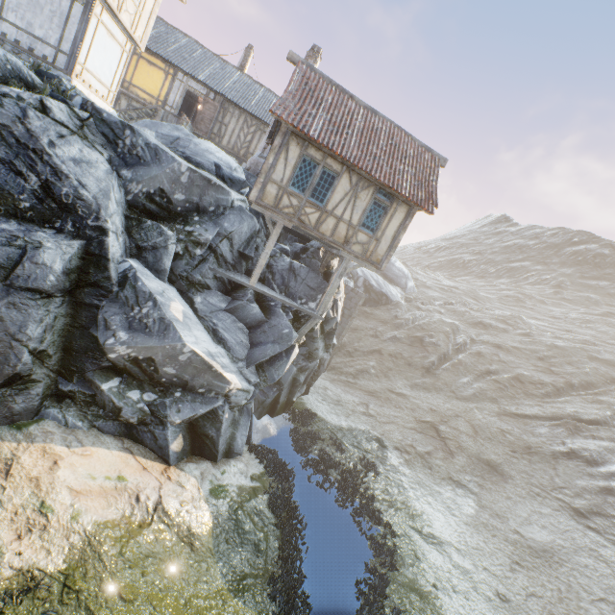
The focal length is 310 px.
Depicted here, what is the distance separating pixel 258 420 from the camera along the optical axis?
1675cm

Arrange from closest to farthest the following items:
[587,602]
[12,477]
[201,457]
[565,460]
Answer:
1. [12,477]
2. [201,457]
3. [587,602]
4. [565,460]

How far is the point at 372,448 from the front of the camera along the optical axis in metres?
18.2

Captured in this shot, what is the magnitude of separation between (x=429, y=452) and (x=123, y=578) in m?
17.4

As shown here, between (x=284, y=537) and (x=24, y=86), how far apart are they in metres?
14.7

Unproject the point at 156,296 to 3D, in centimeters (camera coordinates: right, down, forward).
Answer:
(-443, -32, 899)

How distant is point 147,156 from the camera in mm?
9406

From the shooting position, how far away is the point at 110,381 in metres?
9.16

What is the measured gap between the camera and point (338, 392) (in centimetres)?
2394

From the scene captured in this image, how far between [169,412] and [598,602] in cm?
1816

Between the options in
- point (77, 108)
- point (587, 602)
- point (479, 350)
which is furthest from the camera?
point (479, 350)

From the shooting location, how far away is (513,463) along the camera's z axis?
65.2 feet

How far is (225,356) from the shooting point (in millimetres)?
11633

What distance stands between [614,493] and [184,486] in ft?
77.8

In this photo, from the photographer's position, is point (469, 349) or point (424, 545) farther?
point (469, 349)

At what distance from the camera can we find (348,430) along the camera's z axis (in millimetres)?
19391

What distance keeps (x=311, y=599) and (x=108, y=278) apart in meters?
10.9

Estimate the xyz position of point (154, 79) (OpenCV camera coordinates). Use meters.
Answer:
(-9.98, -14.87, 20.03)

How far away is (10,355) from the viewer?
6773 mm

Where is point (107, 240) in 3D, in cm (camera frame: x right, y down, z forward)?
(-539, -180, 827)

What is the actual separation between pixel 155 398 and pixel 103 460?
2108 mm

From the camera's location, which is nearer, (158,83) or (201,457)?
(201,457)

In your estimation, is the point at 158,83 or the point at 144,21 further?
the point at 158,83
